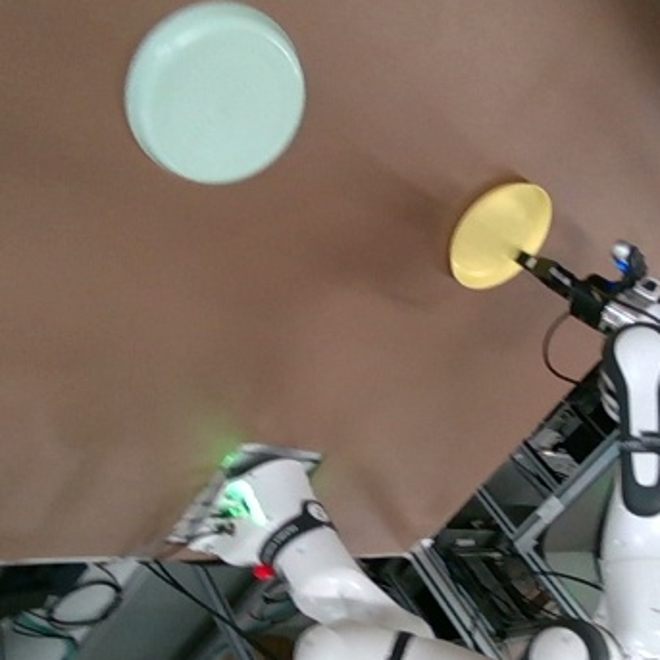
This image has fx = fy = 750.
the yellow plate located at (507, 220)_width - 0.18 meters
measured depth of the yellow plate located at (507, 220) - 1.12 meters
